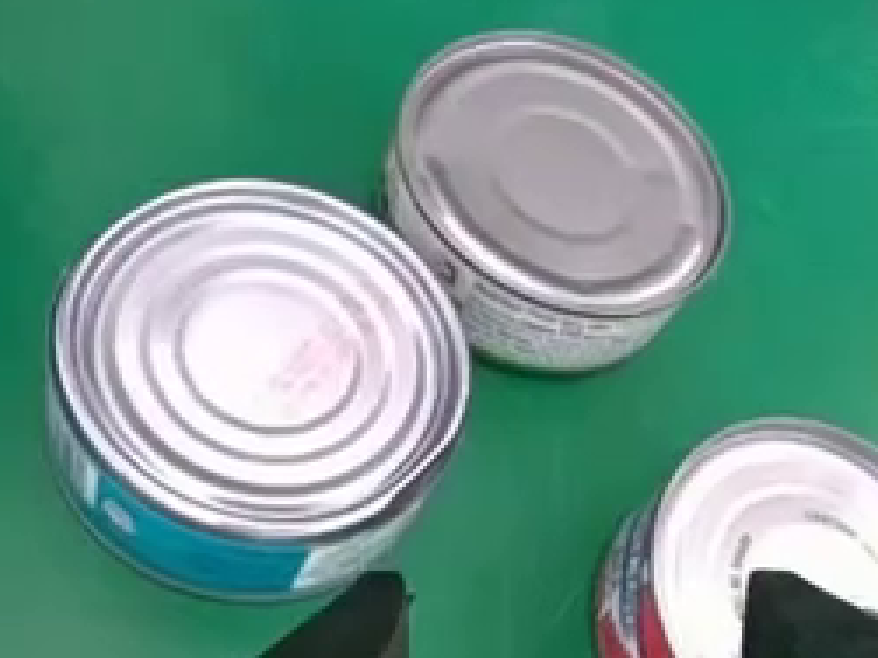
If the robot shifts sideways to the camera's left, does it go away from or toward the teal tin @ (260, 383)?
toward
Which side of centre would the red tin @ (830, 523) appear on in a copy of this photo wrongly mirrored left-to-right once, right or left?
left
